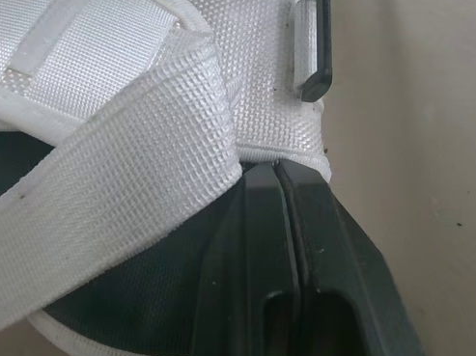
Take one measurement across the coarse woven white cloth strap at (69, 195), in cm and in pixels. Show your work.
Physical size: about 2.4 cm
Edge pixels: (41, 162), (121, 259)
Size in pixels = sqrt((121 - 41)^2 + (259 - 162)^2) = 126 px
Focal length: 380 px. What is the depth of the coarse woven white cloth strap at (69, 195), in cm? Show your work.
Distance = focal length * physical size / size in pixels = 380 * 2.4 / 126 = 7.2 cm
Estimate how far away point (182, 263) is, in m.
0.083
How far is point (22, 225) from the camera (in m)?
0.072
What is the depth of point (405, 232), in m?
0.116
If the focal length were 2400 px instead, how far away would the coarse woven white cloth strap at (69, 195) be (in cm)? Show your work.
Distance = focal length * physical size / size in pixels = 2400 * 2.4 / 126 = 45.7 cm
